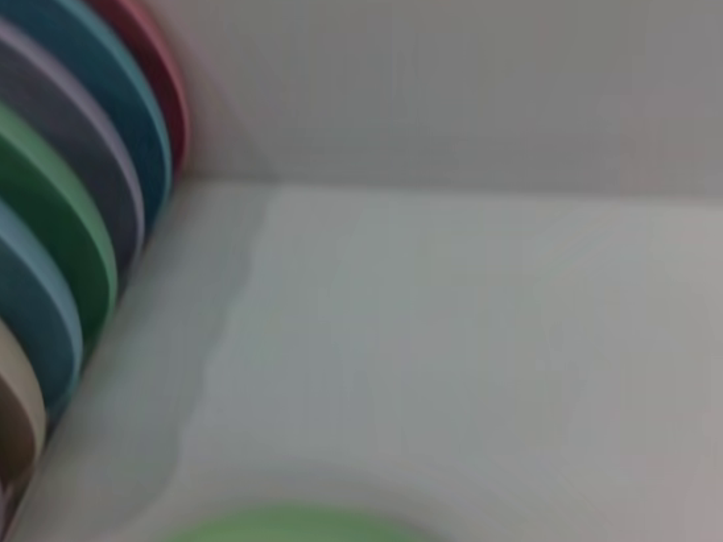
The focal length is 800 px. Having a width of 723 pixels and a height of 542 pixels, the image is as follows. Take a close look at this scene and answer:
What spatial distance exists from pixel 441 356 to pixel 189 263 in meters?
0.165

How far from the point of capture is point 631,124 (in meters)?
0.394

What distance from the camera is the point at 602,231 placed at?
0.432 m

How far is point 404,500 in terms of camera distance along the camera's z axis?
0.368 m

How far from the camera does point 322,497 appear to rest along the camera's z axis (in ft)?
1.228

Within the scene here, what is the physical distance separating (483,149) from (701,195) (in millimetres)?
118

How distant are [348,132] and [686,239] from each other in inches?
7.37

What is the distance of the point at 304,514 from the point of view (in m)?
0.370

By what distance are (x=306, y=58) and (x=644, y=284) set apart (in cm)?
20.7

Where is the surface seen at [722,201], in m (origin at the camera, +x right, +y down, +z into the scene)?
(0.192, -0.037, 0.424)

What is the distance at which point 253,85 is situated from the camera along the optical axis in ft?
1.316

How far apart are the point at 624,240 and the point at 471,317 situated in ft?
0.303

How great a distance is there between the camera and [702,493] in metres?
0.350

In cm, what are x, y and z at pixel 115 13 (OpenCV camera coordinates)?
(-11.3, -11.8, 37.2)

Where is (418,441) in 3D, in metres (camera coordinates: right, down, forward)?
(0.028, 0.082, 0.385)

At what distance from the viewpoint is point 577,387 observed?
1.277 ft

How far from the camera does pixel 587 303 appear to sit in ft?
1.360

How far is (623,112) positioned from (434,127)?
0.093 metres
